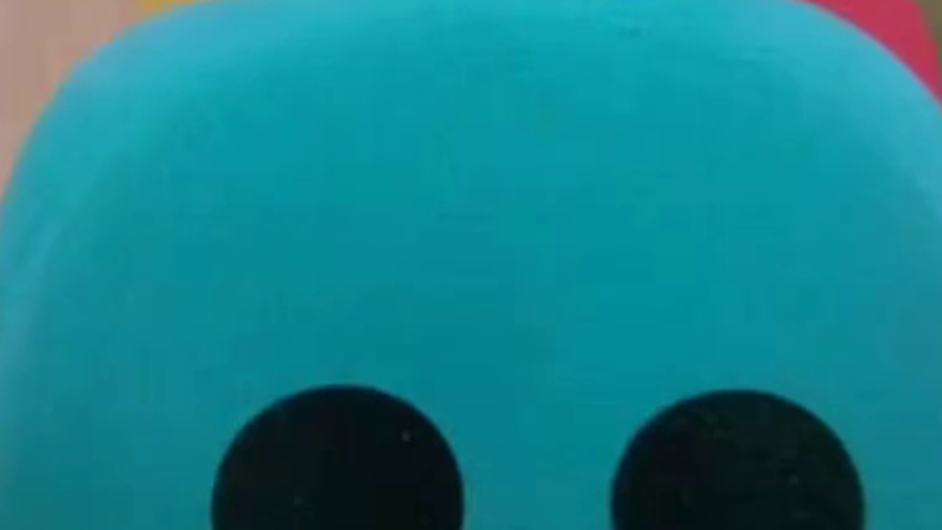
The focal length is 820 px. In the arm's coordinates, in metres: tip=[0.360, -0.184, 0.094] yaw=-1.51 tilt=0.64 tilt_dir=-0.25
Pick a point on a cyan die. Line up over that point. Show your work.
Cyan die: at (501, 327)
Going straight down, the gripper lands at: (457, 394)
Error right in the picture ≈ -0.015 m (measured parallel to the ground, though from here the point appears right of the landing spot)
Error up in the picture ≈ 0.000 m
Picture right, in the arm's axes = (cos(yaw), sin(yaw)) = (cos(-1.51), sin(-1.51)) = (0.061, -0.998)
Picture up, in the arm's axes = (-sin(yaw), cos(yaw)) = (0.998, 0.061)
Move = error right × picture right + error up × picture up = -0.015 × (0.061, -0.998) + 0.000 × (0.998, 0.061) = (-0.001, 0.015) m
Target = tip + move = (0.360, -0.184) + (-0.001, 0.015) = (0.359, -0.169) m
Length of the move = √((-0.001)² + 0.015²) = 0.015 m
Lined up already (within 0.02 m)? 0.015 < 0.02, so yes
